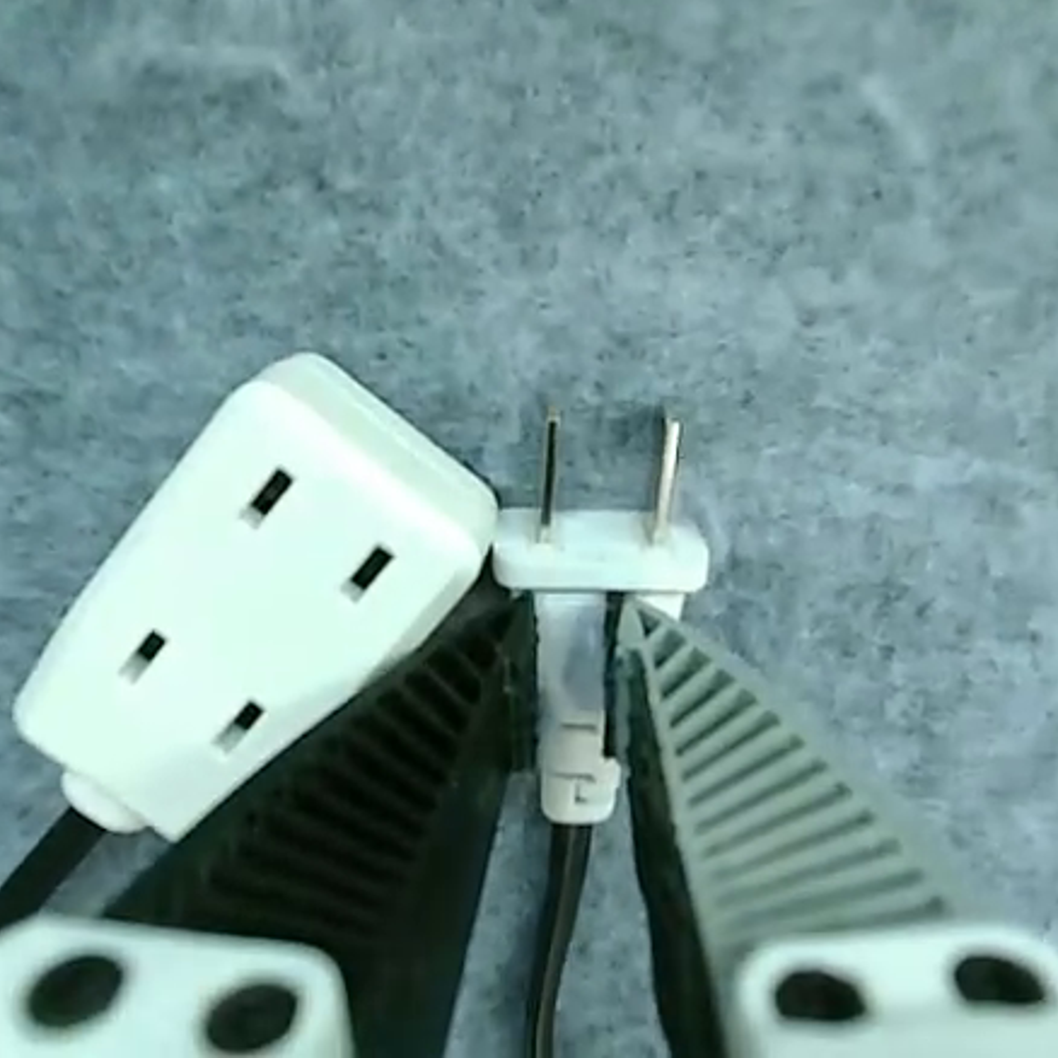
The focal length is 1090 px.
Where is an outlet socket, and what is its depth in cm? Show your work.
Pixel: (252, 588)
Edges: (90, 818), (404, 422)
Size in pixels = √((404 − 90)² + (818 − 422)²) = 505 px
Actual size ≈ 5.4 cm
Distance from the camera = focal length × actual size / size in pixels = 1090 × 5.4 / 505 = 11.7 cm
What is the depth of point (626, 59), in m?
0.108
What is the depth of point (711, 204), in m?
0.113
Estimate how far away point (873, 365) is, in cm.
11.9
